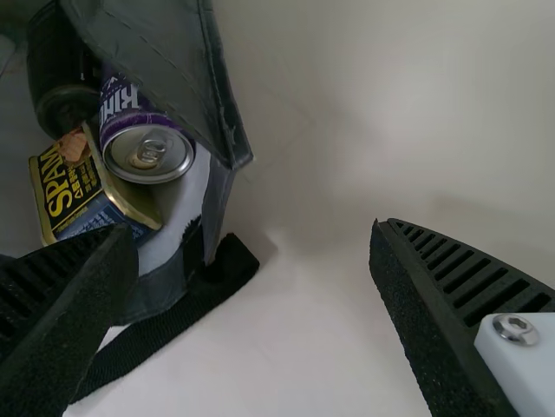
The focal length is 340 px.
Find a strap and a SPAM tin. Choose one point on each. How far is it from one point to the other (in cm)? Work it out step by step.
Strap: pixel (236, 265), depth ≈ 18.4 cm
SPAM tin: pixel (80, 197), depth ≈ 19.8 cm
Gap across the image ≈ 10.1 cm
Depth gap = 19.8 − 18.4 = 1.4 cm
Straight-line distance = √(gap across the image² + depth gap²) = √(10.1² + 1.4²) = 10.2 cm
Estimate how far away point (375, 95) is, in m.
0.196
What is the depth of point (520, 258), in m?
0.140
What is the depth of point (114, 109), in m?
0.200
